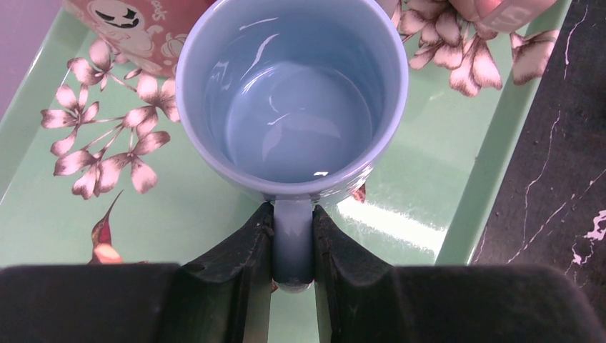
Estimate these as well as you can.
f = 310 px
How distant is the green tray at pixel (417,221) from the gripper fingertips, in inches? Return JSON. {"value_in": 3.5}
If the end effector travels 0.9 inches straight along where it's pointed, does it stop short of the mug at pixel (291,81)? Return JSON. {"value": true}
